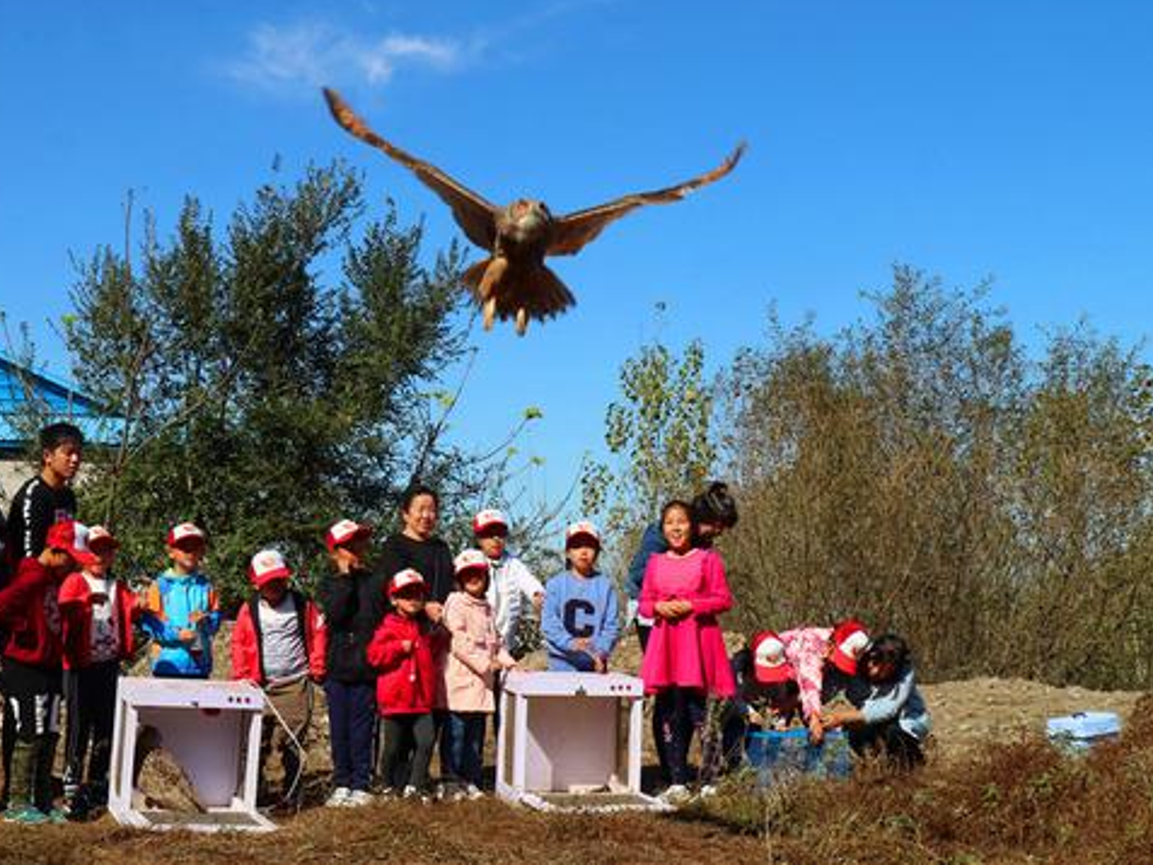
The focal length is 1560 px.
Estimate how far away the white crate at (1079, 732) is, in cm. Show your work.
Edges: (1047, 738), (1123, 724)
True size ~ 40.6 cm
Size in the image = sqrt((1123 - 1047)**2 + (738 - 724)**2) = 77 px
Depth = focal length * true size / size in the image = 1560 * 40.6 / 77 = 822.5 cm
